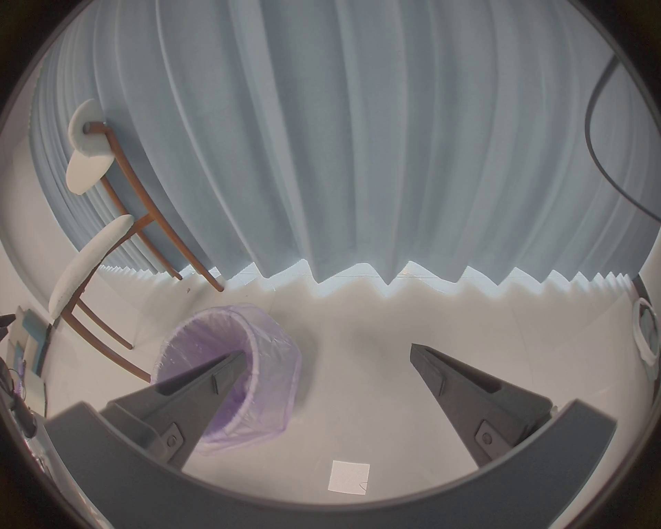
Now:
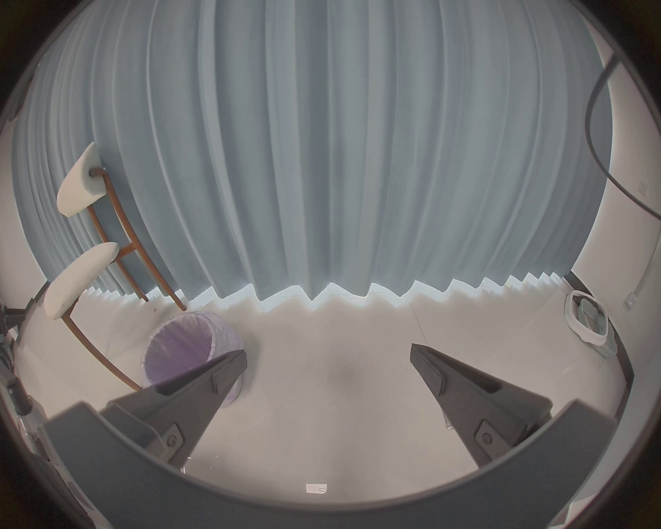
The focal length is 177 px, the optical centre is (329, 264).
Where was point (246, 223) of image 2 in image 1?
[305, 169]
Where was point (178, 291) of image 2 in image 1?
[212, 269]
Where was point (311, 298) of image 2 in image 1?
[387, 281]
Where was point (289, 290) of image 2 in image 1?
[356, 268]
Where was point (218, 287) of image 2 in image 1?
[261, 263]
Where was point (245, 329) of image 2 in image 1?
[298, 320]
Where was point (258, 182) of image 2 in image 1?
[324, 105]
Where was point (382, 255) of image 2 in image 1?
[490, 229]
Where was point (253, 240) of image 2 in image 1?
[314, 197]
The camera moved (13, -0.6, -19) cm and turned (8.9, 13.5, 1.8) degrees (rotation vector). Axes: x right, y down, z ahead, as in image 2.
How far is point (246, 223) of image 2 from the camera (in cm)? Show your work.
In image 1: (305, 169)
Lens distortion: too large to triangulate
Depth ≈ 52.8 cm
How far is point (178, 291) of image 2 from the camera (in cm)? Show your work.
In image 1: (212, 269)
Lens distortion: too large to triangulate
Depth ≈ 71.6 cm
